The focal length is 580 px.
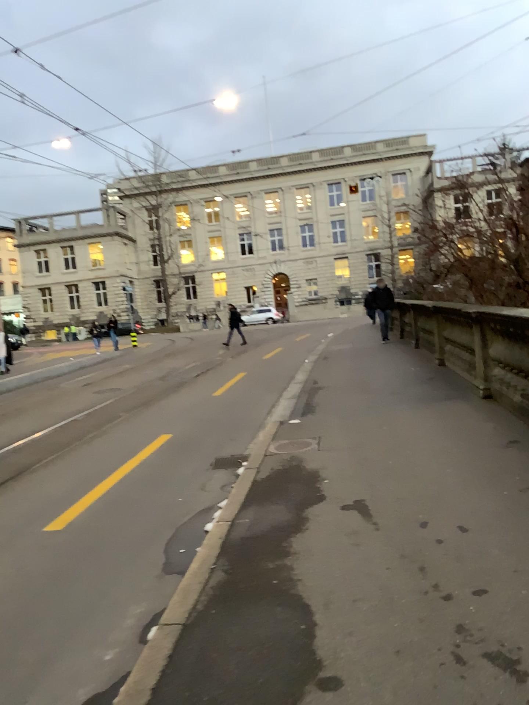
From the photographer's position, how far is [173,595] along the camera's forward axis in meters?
3.06

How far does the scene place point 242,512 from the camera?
4.23 meters

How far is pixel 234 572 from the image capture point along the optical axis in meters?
3.30

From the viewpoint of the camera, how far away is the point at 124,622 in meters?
3.09

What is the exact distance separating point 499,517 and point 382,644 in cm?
145

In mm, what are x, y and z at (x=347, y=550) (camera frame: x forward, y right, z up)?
(3350, 482, -1184)

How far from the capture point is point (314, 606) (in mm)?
2822

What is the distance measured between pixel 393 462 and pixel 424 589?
209 centimetres

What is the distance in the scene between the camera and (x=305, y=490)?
177 inches

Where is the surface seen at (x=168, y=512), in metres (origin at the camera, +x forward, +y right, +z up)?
(4.59, -0.75, -1.32)

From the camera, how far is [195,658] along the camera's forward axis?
8.19 ft

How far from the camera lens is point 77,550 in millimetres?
4113

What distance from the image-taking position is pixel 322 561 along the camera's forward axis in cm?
326

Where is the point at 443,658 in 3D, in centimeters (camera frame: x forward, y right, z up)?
(230, 71, -124)
